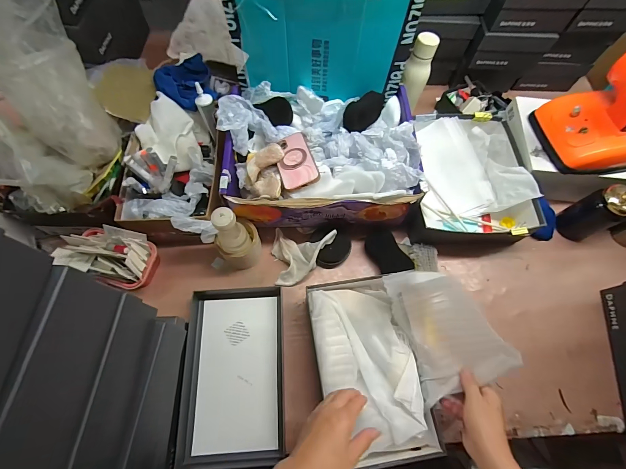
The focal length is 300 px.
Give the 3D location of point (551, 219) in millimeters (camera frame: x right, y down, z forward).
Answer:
(565, -36, 712)

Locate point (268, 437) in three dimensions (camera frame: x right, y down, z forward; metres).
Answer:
(-0.080, 0.365, 0.539)

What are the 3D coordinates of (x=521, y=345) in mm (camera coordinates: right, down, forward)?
(427, 228, 616)

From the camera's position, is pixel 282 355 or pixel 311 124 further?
pixel 311 124

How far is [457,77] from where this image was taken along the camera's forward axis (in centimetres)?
88.3

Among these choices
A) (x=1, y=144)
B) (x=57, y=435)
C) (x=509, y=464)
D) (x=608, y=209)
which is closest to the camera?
(x=57, y=435)

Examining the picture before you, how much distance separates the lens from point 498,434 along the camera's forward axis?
40.6cm

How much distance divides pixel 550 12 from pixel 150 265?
1.041 metres

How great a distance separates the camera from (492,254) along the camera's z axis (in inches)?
27.95

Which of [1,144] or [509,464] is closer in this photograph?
[509,464]

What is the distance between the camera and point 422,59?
66.5cm

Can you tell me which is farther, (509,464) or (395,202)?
(395,202)

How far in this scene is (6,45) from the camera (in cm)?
49.3

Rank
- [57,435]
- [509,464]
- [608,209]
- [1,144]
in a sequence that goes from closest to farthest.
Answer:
[57,435] < [509,464] < [1,144] < [608,209]

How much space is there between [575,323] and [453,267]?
27.0cm

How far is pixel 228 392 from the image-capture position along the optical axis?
57.1 cm

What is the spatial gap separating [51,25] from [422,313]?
917mm

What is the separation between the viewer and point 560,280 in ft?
2.218

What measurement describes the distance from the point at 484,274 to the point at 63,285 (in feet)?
2.415

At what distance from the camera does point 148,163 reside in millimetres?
638

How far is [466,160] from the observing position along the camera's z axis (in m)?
0.733

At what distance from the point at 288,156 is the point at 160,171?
0.893 ft

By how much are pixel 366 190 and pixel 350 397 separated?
1.200 ft
